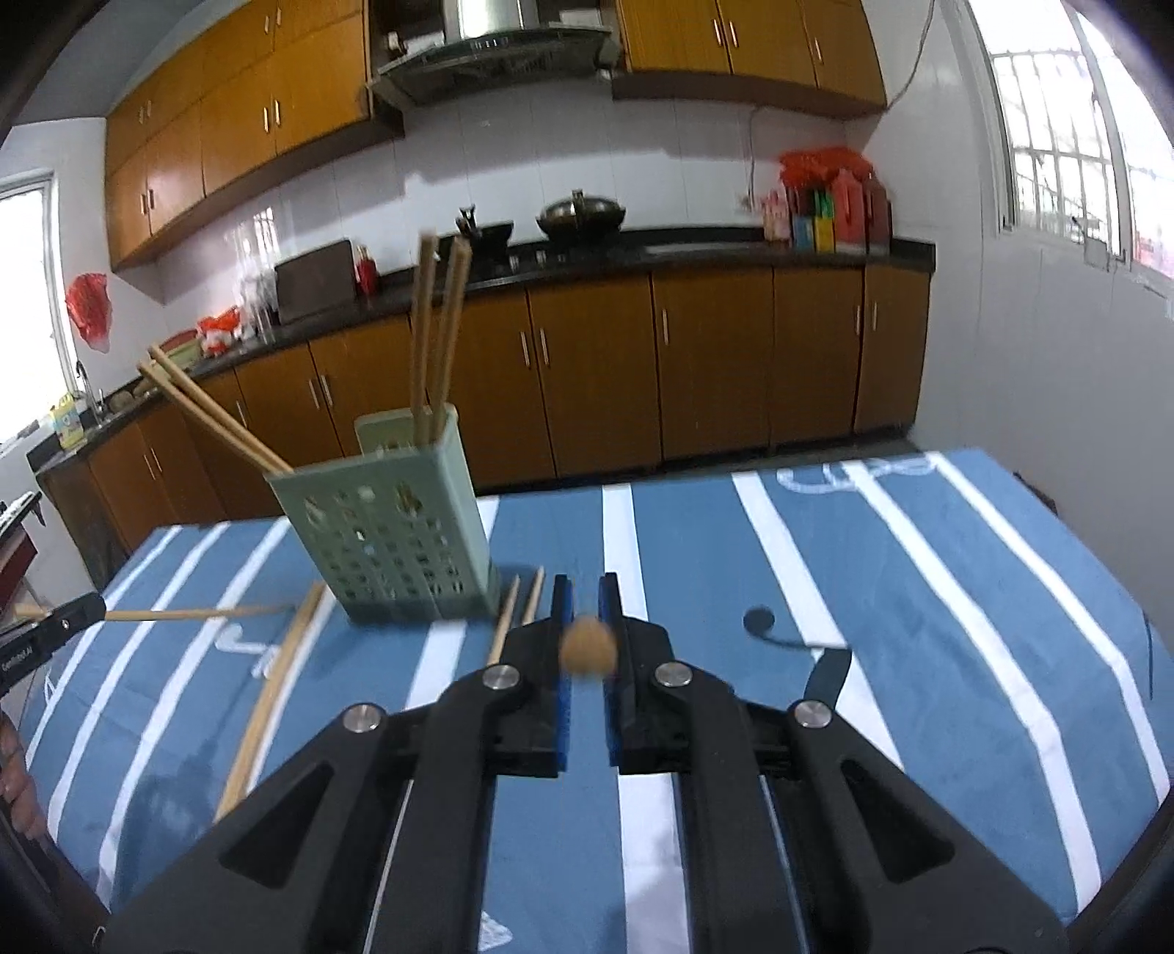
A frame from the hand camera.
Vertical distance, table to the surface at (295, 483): 5.3 inches
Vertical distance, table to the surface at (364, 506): 4.3 inches
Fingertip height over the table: 5.7 inches
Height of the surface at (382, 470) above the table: 5.3 inches
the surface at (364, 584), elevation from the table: 1.6 inches
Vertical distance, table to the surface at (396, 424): 5.5 inches
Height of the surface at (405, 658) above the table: 0.0 inches
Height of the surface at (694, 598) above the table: 0.0 inches
